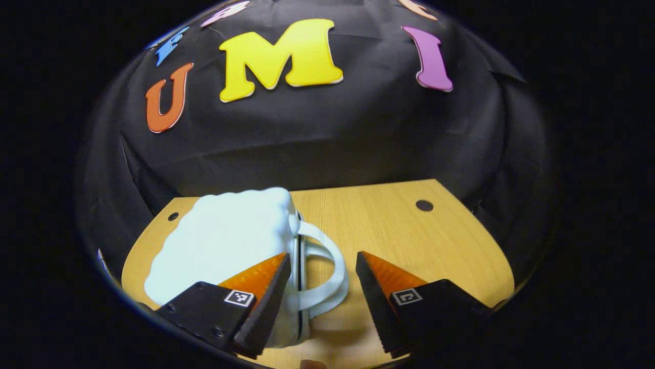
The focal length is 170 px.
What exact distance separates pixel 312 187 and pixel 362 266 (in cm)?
41.8

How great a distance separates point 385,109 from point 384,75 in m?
0.120

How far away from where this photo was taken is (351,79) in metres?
0.339

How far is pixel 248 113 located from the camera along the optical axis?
373 mm

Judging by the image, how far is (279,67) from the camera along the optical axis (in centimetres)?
30.8

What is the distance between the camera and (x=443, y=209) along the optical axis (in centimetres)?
38.6

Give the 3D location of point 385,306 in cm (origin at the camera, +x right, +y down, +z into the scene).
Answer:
(3.3, 7.5, 6.4)

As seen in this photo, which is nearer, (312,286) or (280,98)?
(312,286)

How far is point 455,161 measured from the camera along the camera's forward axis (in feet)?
1.579

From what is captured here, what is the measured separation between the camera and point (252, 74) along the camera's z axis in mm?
309

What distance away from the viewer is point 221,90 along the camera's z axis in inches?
12.67

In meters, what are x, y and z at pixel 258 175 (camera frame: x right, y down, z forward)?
(-0.214, -0.046, 0.486)

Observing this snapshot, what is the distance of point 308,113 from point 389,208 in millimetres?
362

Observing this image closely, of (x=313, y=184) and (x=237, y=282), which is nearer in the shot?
(x=237, y=282)

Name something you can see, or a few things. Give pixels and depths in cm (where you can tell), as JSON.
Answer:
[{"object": "pale wooden bench", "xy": [409, 241], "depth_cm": 31.4}, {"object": "small white shell-ribbed suitcase", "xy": [225, 241]}, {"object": "table", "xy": [424, 205], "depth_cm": 41.3}]

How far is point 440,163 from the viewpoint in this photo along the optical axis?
19.68 inches

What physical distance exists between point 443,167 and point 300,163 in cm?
52.5

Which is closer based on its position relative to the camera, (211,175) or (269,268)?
(269,268)
